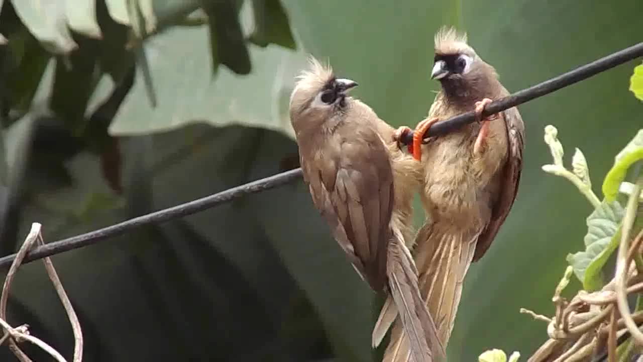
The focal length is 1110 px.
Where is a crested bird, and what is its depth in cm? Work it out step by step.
Pixel: (364, 194)
Edges: (310, 60), (431, 359)
Size in pixels = √((431 − 310)² + (359 − 60)²) = 323 px
Physical size ≈ 15.1 cm
Depth = focal length × physical size ÷ size in pixels = 1110 × 15.1 ÷ 323 = 51.9 cm
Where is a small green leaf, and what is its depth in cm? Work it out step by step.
Pixel: (597, 244)
Edges: (583, 287), (613, 201)
Size in pixels = √((613 − 583)² + (287 − 201)²) = 91 px
Physical size ≈ 3.4 cm
Depth = focal length × physical size ÷ size in pixels = 1110 × 3.4 ÷ 91 = 41.5 cm
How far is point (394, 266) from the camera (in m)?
0.494
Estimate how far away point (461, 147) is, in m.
0.535
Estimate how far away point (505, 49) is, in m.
0.687
